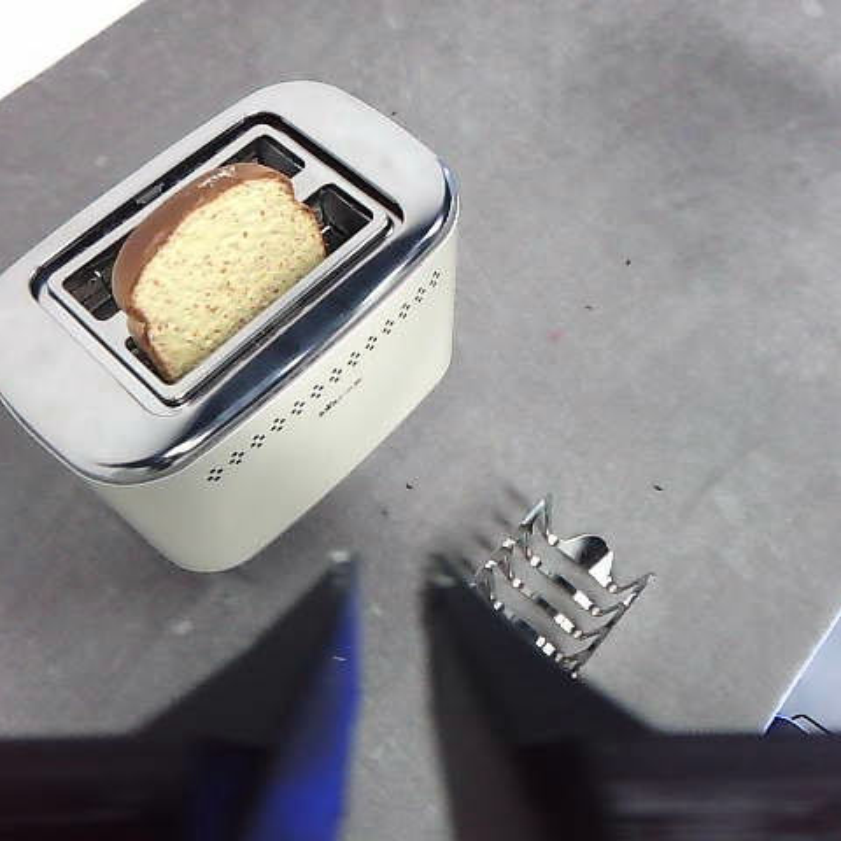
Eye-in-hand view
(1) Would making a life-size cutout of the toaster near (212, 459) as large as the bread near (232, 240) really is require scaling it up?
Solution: No.
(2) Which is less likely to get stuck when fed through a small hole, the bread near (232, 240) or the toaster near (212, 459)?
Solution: The bread.
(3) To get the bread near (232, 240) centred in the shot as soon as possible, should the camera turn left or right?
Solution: Left.
